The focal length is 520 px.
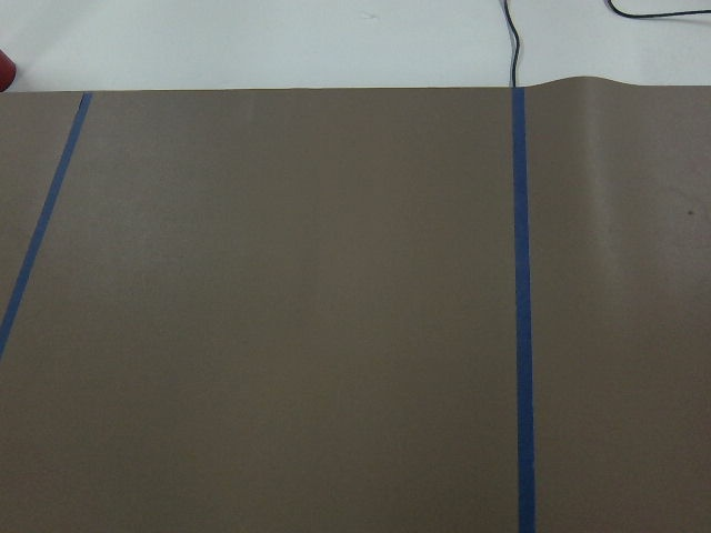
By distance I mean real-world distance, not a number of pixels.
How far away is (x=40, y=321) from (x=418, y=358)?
30.3 centimetres

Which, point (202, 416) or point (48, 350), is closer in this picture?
point (202, 416)

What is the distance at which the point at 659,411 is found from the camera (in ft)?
1.090

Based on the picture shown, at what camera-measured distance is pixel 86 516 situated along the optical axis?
35.5 centimetres

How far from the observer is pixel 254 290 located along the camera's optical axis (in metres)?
0.400

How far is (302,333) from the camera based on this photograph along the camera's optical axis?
382mm

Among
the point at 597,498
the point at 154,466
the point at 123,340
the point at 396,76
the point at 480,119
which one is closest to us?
the point at 597,498

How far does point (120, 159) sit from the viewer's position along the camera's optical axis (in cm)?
46.5

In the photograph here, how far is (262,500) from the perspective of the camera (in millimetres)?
344

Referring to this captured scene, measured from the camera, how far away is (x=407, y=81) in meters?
0.592

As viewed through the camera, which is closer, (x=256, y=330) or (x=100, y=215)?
(x=256, y=330)

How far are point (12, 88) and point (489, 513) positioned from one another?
0.729 metres

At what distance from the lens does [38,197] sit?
461 mm

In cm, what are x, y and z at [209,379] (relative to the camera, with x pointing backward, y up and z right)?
(-37.9, -8.0, -10.7)

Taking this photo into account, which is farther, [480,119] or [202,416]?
[480,119]

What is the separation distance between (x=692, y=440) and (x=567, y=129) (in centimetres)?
24.4

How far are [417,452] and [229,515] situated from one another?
0.132 meters

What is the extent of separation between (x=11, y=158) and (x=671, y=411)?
58.1 centimetres

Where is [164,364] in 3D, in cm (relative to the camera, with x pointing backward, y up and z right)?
(-38.8, -7.2, -14.3)

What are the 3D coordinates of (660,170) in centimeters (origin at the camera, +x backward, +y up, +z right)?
(-39.4, 7.6, 23.3)

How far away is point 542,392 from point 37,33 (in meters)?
0.778

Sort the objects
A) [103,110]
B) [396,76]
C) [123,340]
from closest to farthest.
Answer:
[123,340] → [103,110] → [396,76]

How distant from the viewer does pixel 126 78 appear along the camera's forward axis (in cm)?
64.9
